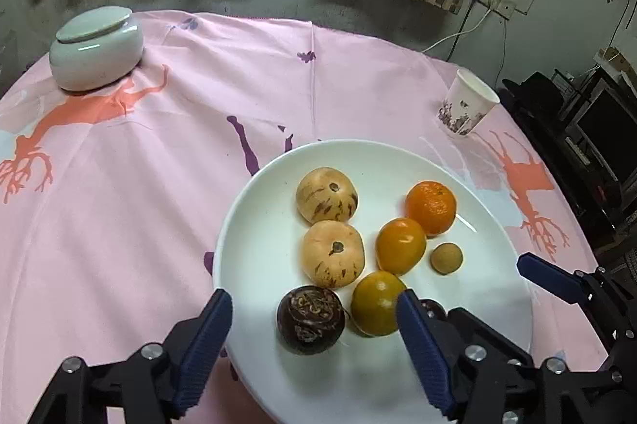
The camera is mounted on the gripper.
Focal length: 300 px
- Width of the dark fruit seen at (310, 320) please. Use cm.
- roughly 4.0 centimeters
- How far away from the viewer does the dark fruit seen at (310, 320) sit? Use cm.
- roughly 16.1 centimeters
